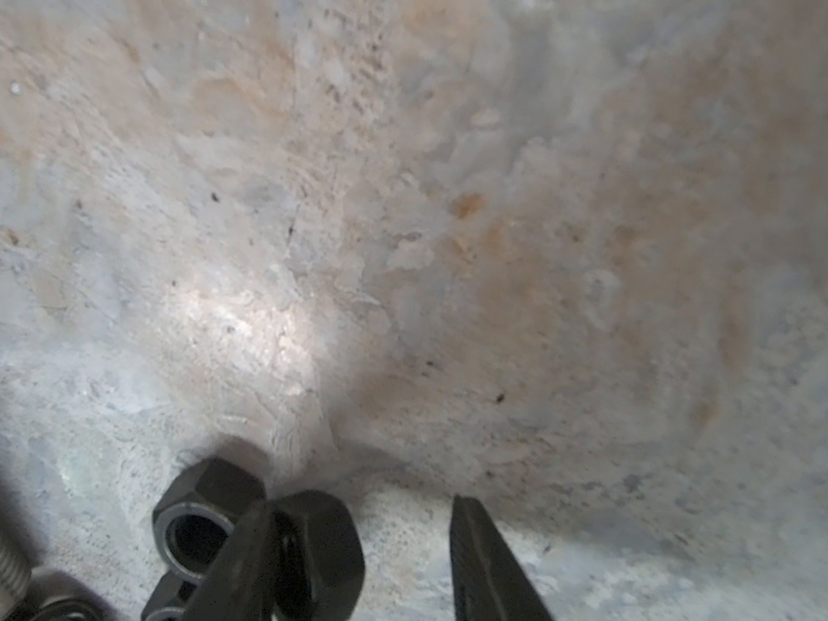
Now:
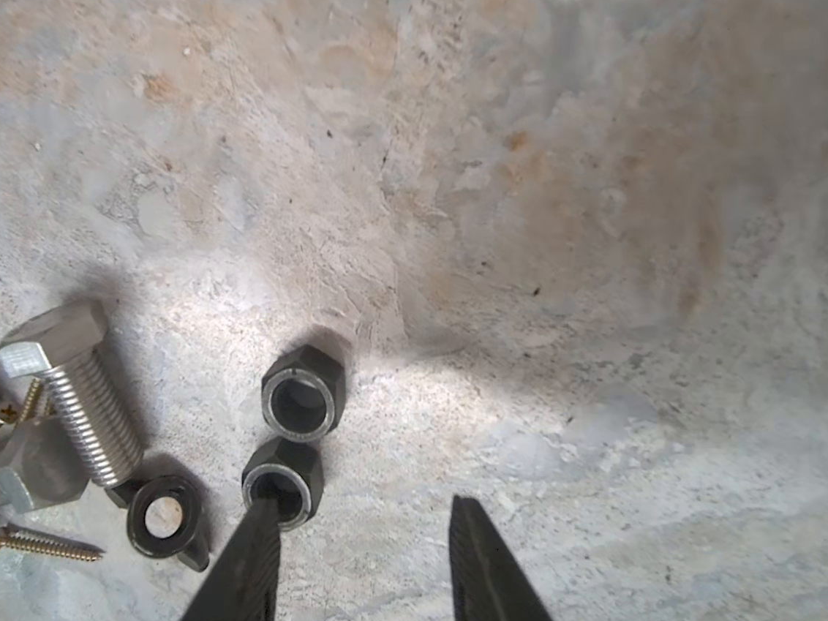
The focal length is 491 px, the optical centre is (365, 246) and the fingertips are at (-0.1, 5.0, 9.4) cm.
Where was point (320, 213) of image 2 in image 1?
[212, 298]
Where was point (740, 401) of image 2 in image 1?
[768, 532]
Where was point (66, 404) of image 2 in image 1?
out of view
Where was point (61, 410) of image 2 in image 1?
out of view
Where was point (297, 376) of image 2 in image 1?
[194, 512]
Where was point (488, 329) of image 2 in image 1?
[440, 442]
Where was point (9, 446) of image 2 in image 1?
out of view
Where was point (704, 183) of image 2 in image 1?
[728, 263]
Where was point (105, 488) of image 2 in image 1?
out of view
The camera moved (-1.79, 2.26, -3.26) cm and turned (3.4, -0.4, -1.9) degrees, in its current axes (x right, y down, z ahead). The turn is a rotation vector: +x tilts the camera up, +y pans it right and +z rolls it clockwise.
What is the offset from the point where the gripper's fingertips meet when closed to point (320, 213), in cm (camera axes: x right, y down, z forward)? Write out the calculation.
In image 1: (212, 298)
Lens distortion: small
With the camera's turn undone = (212, 298) rotated by (-3.4, 0.4, 1.9) degrees = (212, 322)
Parallax in y = 322 - 213 = 109 px
Pixels from centre = 322 - 246 = 76 px
Depth = (focal length · move down - pixels from centre · move ahead) / parallax = (491 · 2.26 - 76 · (-3.26)) / 109 = (1109.66 - (-247.76)) / 109 = 1357.42 / 109 = 12.5 cm
Right of the camera = (x - centre x) · depth / focal length = (320 - 365) · 12.5 / 491 = -1.1 cm
Down from the camera = (y - centre y) · depth / focal length = (213 - 246) · 12.5 / 491 = -0.8 cm
Offset = (right, down, depth) - fingertips = (-1.1, -0.8, 12.5) - (-0.1, 5.0, 9.4) = (-1.0, -5.8, 3.1) cm
Would the fingertips close on that exact spot? no
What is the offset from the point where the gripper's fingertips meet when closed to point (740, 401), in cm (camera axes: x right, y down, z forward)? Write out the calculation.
In image 1: (768, 532)
Lens distortion: small
With the camera's turn undone = (768, 532) rotated by (-3.4, 0.4, 1.9) degrees = (779, 588)
Parallax in y = 588 - 401 = 187 px
Pixels from centre = 588 - 246 = 342 px
Depth = (focal length · move down - pixels from centre · move ahead) / parallax = (491 · 2.26 - 342 · (-3.26)) / 187 = (1109.66 - (-1114.92)) / 187 = 2224.58 / 187 = 11.9 cm
Right of the camera ≈ 9.1 cm
Down from the camera ≈ 3.5 cm
Offset = (right, down, depth) - fingertips = (9.1, 3.5, 11.9) - (-0.1, 5.0, 9.4) = (9.2, -1.5, 2.5) cm
Would the fingertips close on that exact spot? no
